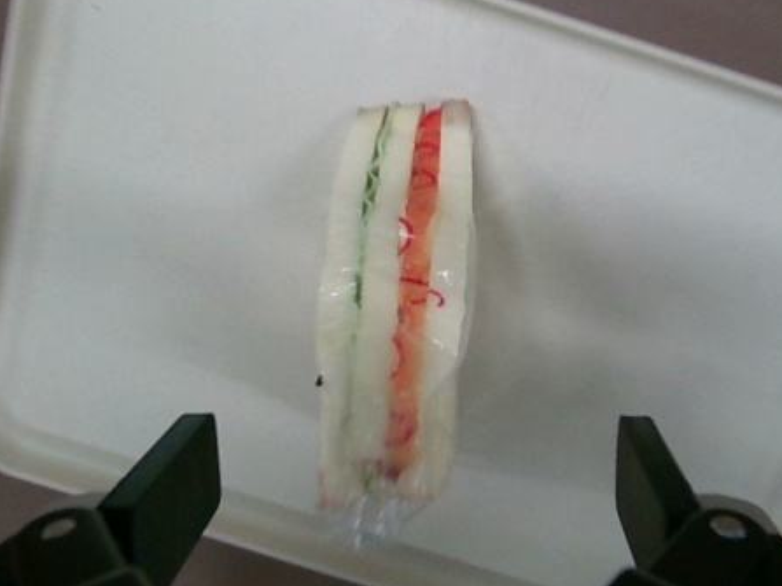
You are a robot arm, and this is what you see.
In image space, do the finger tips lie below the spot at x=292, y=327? yes
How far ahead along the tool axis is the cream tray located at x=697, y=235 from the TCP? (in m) 0.121 m
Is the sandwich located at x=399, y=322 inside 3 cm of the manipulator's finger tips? no
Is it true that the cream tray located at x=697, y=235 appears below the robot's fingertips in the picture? no
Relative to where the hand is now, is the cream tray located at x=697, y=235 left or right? right
